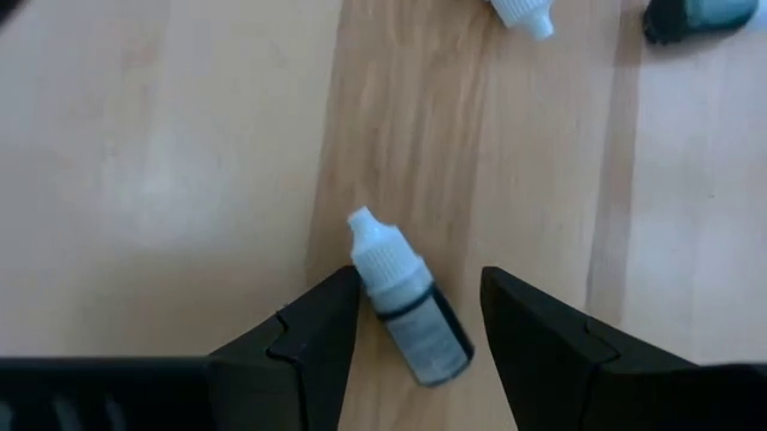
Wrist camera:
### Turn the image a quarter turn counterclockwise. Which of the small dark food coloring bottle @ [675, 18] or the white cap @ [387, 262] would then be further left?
the small dark food coloring bottle

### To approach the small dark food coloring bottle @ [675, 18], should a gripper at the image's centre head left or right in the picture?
right

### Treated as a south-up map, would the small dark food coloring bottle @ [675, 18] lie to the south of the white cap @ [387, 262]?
yes

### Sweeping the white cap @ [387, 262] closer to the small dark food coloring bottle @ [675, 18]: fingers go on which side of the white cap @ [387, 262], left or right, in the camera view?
left

